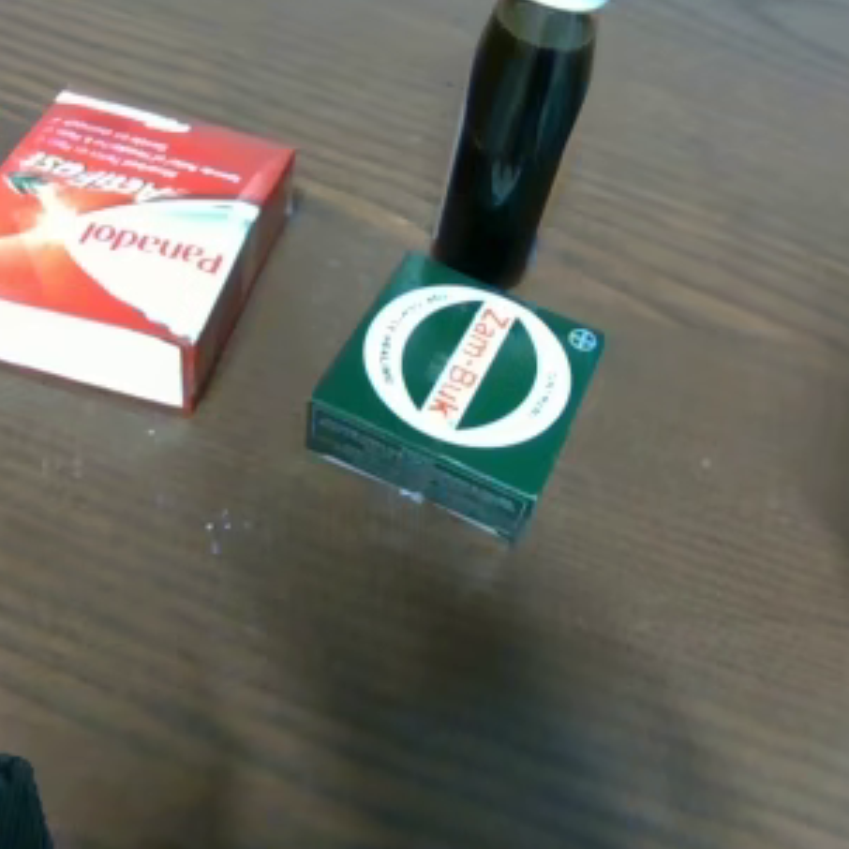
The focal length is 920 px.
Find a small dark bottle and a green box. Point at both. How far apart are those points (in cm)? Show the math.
Small dark bottle: at (538, 49), depth ~ 23.4 cm
Green box: at (451, 392), depth ~ 23.6 cm
Difference across the image ~ 9.1 cm
Depth difference = 23.6 - 23.4 = 0.2 cm
Total distance = sqrt(difference across the image**2 + depth difference**2) = sqrt(9.1**2 + 0.2**2) = 9.1 cm
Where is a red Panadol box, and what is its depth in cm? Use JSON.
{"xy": [94, 262], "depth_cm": 23.4}
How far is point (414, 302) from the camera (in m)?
0.252
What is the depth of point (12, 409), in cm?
23.7
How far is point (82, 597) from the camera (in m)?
0.212
